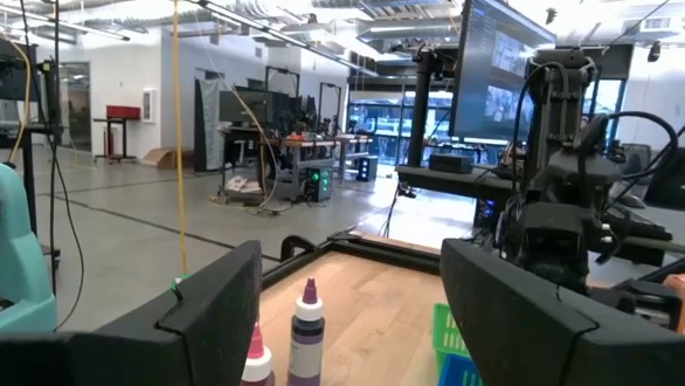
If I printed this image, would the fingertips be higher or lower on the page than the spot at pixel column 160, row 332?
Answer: higher
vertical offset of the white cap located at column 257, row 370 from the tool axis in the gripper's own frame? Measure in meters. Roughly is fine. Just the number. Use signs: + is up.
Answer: -0.17
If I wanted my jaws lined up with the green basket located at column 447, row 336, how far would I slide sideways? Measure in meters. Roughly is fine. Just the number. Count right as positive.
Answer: +0.13
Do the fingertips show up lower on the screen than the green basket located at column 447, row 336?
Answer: no
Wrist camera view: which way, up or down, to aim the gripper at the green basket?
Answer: down
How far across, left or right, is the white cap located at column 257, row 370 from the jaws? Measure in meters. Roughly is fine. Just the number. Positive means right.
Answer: -0.05
